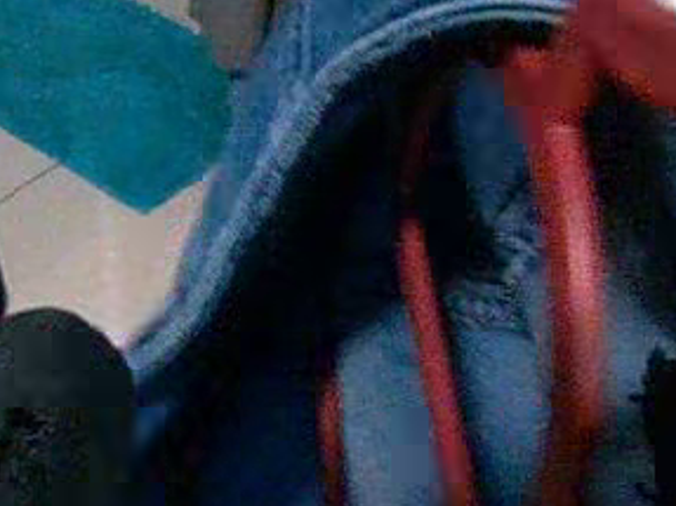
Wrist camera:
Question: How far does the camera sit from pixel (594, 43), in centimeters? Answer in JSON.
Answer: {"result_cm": 8.4}

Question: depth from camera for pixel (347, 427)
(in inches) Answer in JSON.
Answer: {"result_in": 5.8}

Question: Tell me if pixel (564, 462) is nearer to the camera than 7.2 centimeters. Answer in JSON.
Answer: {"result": false}

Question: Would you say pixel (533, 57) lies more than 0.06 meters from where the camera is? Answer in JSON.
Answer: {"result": true}

